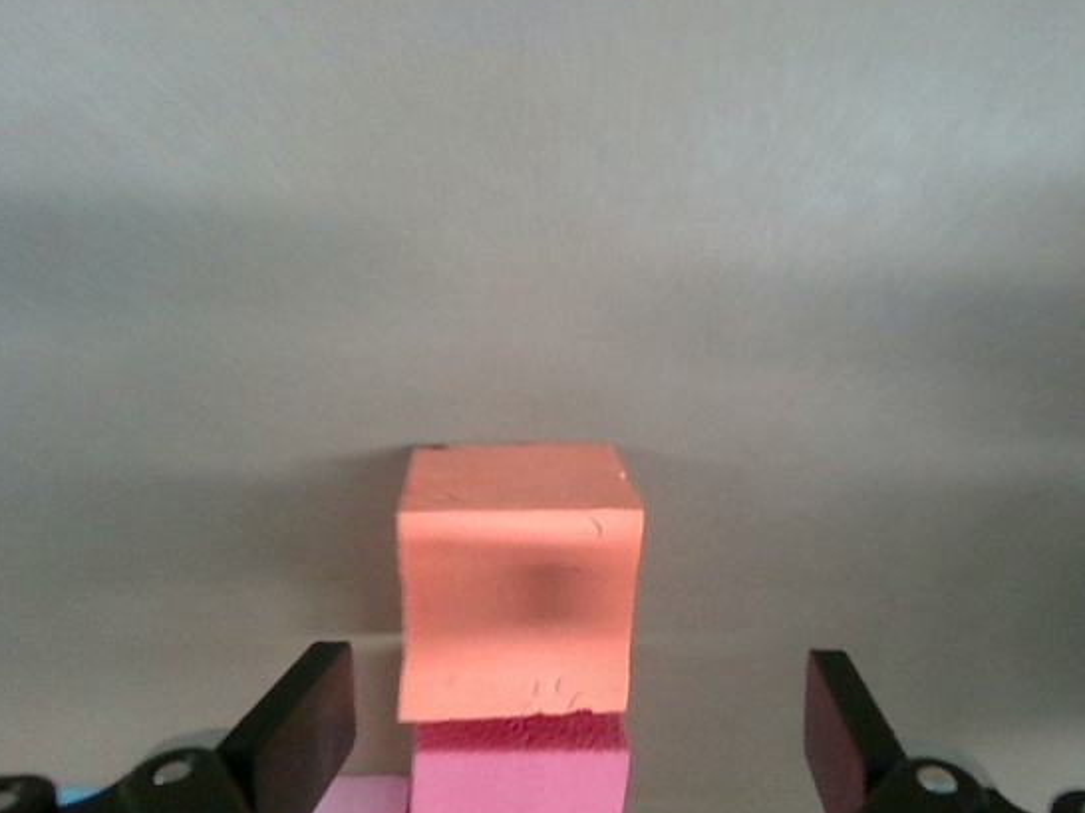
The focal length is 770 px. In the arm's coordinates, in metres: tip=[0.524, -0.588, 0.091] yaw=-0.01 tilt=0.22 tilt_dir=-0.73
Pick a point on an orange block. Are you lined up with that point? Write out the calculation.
Orange block: at (519, 577)
Spot straight below the gripper: (567, 606)
Error right in the picture ≈ -0.011 m
Error up in the picture ≈ 0.009 m
Picture right, in the arm's axes = (cos(yaw), sin(yaw)) = (cos(-0.01), sin(-0.01)) = (1.000, -0.010)
Picture up, in the arm's axes = (-sin(yaw), cos(yaw)) = (0.010, 1.000)
Move = error right × picture right + error up × picture up = -0.011 × (1.000, -0.010) + 0.009 × (0.010, 1.000) = (-0.011, 0.009) m
Goal = tip + move = (0.524, -0.588) + (-0.011, 0.009) = (0.513, -0.579) m
Distance to move = √((-0.011)² + 0.009²) = 0.014 m
Lined up (within 0.02 m)? 0.014 < 0.02, so yes
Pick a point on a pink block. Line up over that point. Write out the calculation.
Pink block: at (519, 798)
Spot straight below the gripper: (567, 606)
Error right in the picture ≈ -0.014 m
Error up in the picture ≈ -0.059 m
Picture right, in the arm's axes = (cos(yaw), sin(yaw)) = (cos(-0.01), sin(-0.01)) = (1.000, -0.010)
Picture up, in the arm's axes = (-sin(yaw), cos(yaw)) = (0.010, 1.000)
Move = error right × picture right + error up × picture up = -0.014 × (1.000, -0.010) + (-0.059) × (0.010, 1.000) = (-0.015, -0.059) m
Goal = tip + move = (0.524, -0.588) + (-0.015, -0.059) = (0.509, -0.647) m
Distance to move = √((-0.015)² + (-0.059)²) = 0.061 m
Lined up before the move (within 0.02 m)? 0.061 ≥ 0.02, so no
